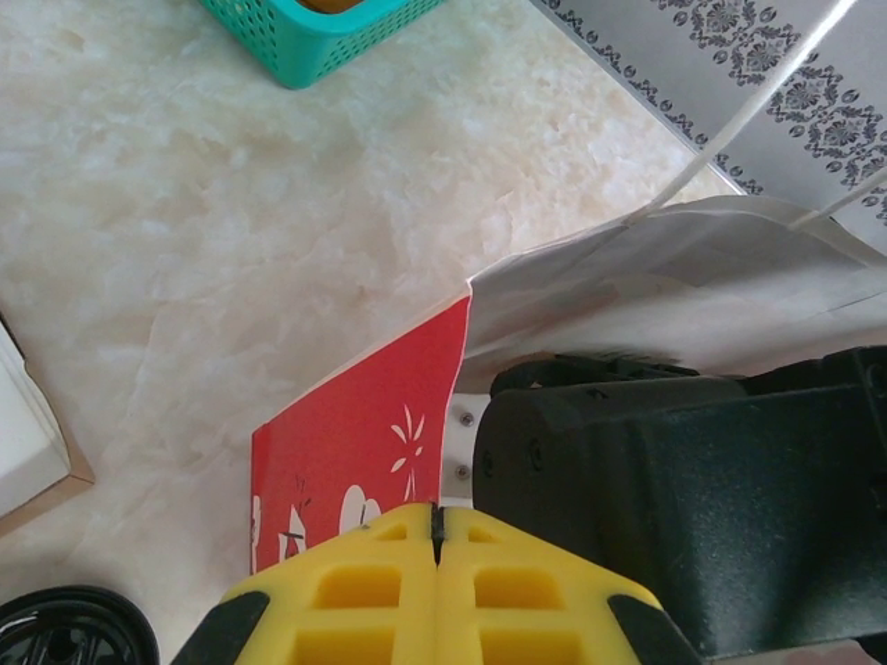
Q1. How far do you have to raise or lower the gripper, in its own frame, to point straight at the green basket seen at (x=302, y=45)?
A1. Up 8.8 cm

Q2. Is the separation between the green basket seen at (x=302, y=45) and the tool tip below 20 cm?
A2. No

